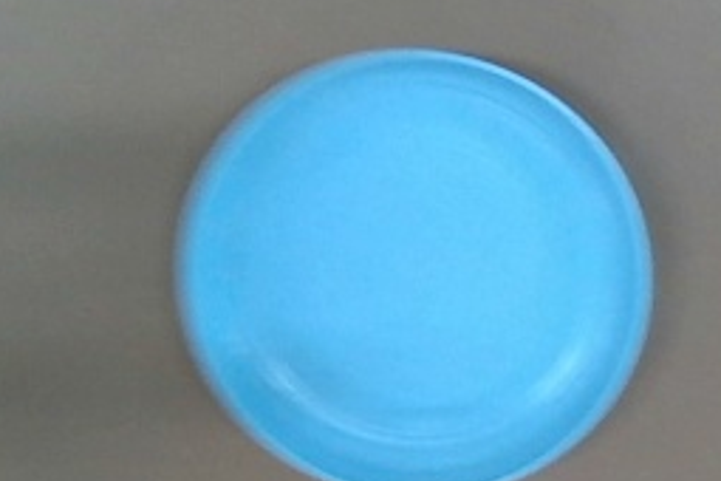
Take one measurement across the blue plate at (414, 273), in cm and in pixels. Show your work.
True size ≈ 20.4 cm
Edge pixels: (176, 273), (651, 273)
Apparent size = 651 − 176 = 475 px
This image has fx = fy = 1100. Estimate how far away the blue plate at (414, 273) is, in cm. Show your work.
Depth = focal length × true size ÷ apparent size = 1100 × 20.4 ÷ 475 = 47.2 cm
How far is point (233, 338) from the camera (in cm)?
48.3
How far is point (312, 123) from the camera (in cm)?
46.9
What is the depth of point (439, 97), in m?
0.469
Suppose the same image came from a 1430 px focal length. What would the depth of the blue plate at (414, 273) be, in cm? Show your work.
Depth = focal length × true size ÷ apparent size = 1430 × 20.4 ÷ 475 = 61.4 cm
